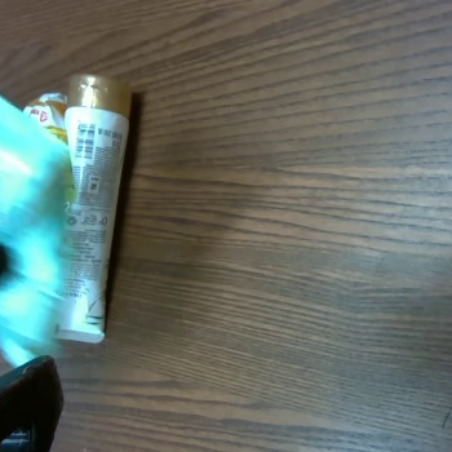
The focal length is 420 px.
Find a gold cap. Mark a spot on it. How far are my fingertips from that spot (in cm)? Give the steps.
Where the fingertips would meet: pixel (259, 380), depth ≈ 9.5 cm
Gold cap: pixel (97, 92), depth ≈ 31.0 cm
Forward = object depth - fingertip depth = 31.0 - 9.5 = 21.5 cm
Right of the fingertips ≈ -12.1 cm
Down from the fingertips ≈ -13.5 cm
Total distance = √(forward² + right² + down²) = √(21.5² + (-12.1)² + (-13.5)²) = 28.1 cm
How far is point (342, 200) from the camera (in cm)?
27.1
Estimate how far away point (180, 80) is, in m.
0.328
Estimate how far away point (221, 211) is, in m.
0.309
